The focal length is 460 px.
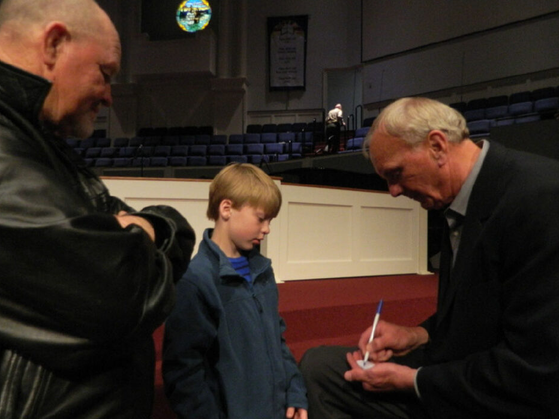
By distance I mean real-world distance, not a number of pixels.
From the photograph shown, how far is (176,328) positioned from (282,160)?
312 inches

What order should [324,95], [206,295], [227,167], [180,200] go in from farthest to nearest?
1. [324,95]
2. [180,200]
3. [227,167]
4. [206,295]

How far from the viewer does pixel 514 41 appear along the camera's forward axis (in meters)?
9.38

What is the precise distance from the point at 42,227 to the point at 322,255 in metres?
3.94

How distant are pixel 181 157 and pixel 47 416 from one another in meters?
9.50

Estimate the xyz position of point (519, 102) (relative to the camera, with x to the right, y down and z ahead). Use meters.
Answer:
(4.36, -1.95, 8.45)

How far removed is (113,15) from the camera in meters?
12.6

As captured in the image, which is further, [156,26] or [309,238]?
[156,26]

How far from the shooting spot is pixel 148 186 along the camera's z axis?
3758 millimetres

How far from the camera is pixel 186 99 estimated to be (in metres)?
12.8

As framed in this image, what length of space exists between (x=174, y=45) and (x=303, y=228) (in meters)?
9.55

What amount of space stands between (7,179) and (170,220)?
291 mm

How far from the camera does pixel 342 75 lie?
13.2 metres

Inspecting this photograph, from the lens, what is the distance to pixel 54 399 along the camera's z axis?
71cm

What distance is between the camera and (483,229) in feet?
3.86

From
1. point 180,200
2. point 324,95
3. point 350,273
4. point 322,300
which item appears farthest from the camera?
point 324,95

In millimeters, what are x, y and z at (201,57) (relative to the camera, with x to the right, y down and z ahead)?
(-2025, -3943, 12050)

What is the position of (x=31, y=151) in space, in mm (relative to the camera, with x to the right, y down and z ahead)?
(-386, -91, 724)

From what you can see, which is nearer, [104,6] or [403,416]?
[403,416]

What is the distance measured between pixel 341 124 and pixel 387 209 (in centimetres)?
501

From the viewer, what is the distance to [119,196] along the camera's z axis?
12.0ft

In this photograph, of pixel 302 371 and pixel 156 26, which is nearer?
pixel 302 371

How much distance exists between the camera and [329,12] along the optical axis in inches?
481
